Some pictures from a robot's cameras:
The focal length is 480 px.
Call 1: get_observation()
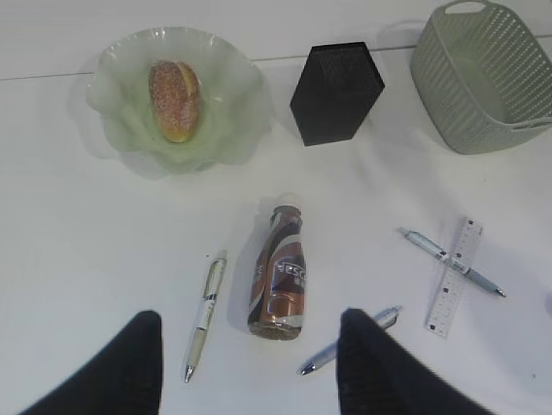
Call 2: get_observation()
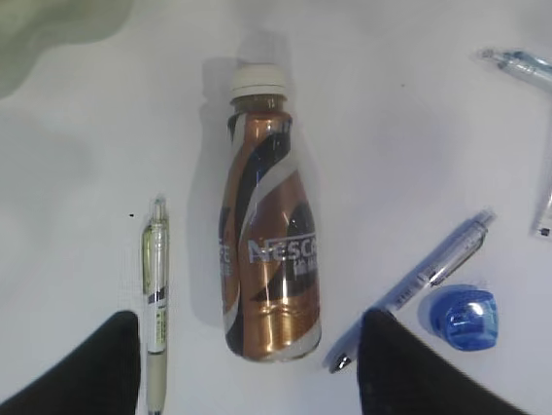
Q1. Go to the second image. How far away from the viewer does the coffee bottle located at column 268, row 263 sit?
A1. 25.3 cm

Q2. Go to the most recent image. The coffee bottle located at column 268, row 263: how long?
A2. 16.3 cm

